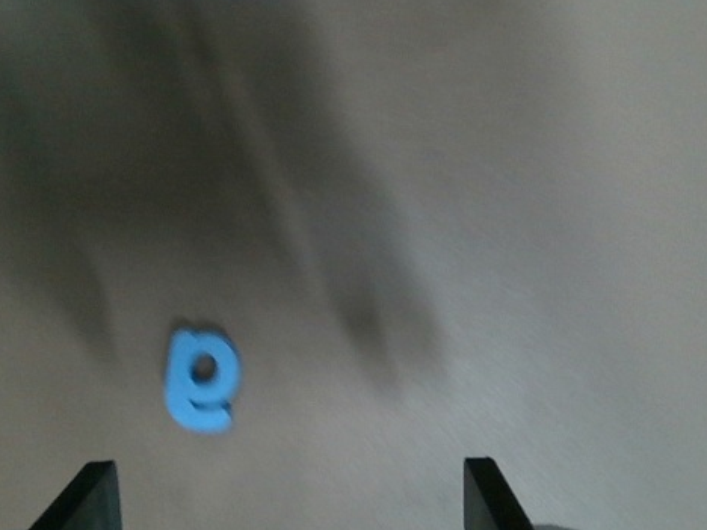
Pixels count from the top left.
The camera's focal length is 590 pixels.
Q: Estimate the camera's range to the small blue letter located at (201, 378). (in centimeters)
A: 20.5
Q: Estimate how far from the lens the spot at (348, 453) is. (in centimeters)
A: 21.1
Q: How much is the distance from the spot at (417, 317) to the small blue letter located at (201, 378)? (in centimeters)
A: 7.9
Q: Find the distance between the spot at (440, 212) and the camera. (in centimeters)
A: 20.8
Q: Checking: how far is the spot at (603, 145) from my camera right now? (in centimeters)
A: 20.9
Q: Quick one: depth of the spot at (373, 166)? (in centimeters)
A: 20.5
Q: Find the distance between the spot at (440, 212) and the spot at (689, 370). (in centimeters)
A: 10.8
